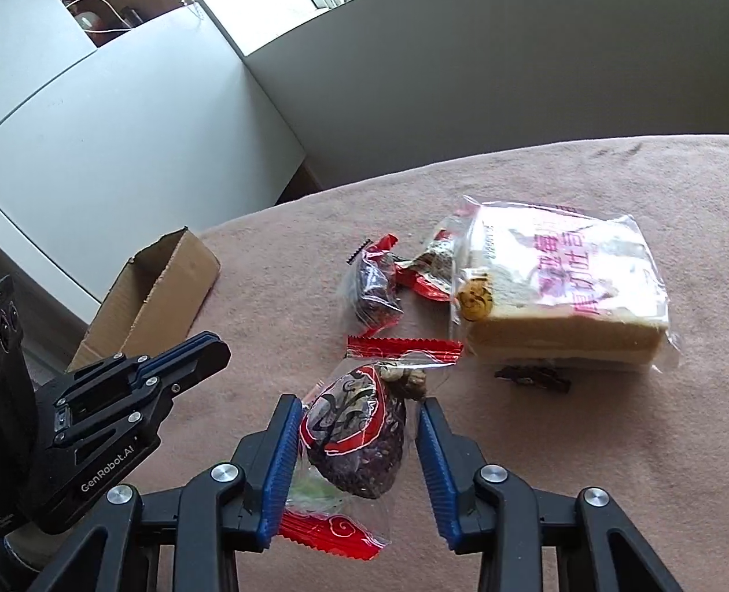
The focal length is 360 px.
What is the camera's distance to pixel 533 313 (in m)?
0.14

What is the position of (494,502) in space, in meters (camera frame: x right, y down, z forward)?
(0.030, 0.045, 0.066)

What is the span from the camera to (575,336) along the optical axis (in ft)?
0.43

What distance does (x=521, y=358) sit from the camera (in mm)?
150

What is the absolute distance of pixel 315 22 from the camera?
0.58 m

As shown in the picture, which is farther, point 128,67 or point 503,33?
point 503,33

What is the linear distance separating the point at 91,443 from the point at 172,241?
0.32 meters

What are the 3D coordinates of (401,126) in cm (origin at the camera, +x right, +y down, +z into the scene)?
(8.6, -39.0, 75.3)

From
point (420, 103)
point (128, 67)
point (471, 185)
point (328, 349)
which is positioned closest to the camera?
point (328, 349)

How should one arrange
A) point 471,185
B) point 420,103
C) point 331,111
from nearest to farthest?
point 471,185
point 420,103
point 331,111

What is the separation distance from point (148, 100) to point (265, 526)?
0.69 meters

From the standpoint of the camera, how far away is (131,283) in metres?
0.43

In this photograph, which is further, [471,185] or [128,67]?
[128,67]

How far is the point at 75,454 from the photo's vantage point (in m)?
0.11

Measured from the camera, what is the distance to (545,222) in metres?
0.16

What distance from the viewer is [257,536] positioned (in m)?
0.06

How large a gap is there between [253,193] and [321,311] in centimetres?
54.6

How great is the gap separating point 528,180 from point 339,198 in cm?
19.8

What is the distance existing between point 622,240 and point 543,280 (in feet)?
0.20

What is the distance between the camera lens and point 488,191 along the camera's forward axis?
0.28 metres

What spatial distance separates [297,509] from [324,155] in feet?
2.94

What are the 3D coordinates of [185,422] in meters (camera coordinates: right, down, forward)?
(-0.154, 0.107, 0.265)

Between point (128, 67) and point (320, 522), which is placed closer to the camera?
point (320, 522)
